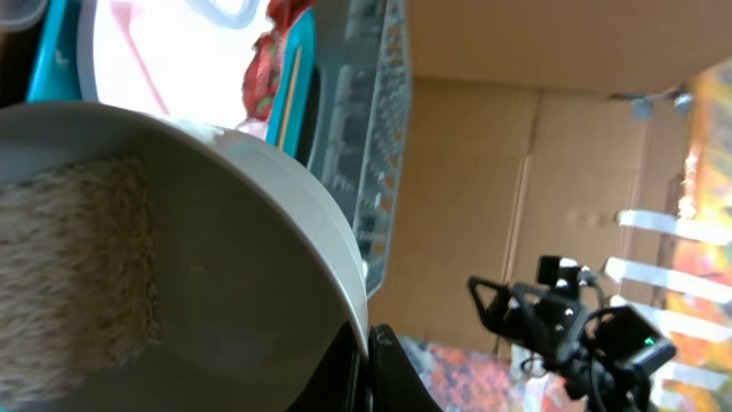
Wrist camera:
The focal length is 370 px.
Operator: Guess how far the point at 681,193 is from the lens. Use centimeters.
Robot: 114.1
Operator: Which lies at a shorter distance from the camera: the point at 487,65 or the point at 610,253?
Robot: point at 487,65
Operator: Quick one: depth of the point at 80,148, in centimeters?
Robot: 10.1
